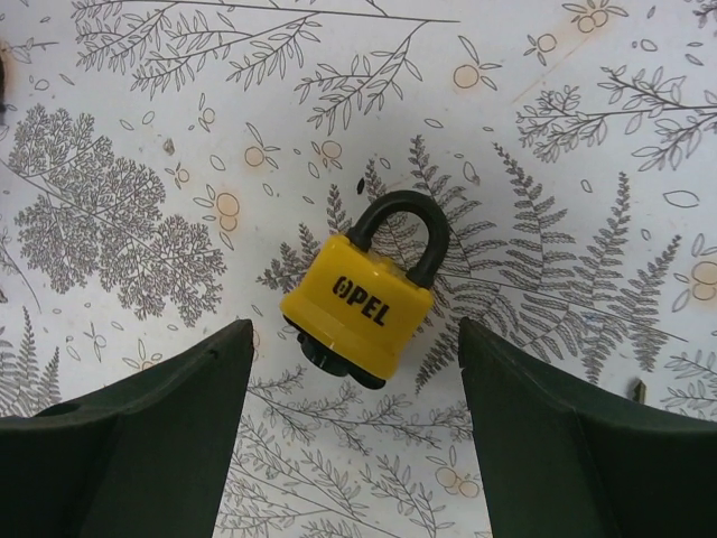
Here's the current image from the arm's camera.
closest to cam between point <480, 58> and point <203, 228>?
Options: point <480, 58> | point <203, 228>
point <480, 58>
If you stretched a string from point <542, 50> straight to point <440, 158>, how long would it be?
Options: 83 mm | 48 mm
48 mm
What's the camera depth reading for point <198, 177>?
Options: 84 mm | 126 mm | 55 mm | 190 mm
190 mm
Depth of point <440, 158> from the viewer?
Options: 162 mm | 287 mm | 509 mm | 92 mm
162 mm
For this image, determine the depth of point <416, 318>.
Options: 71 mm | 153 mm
153 mm
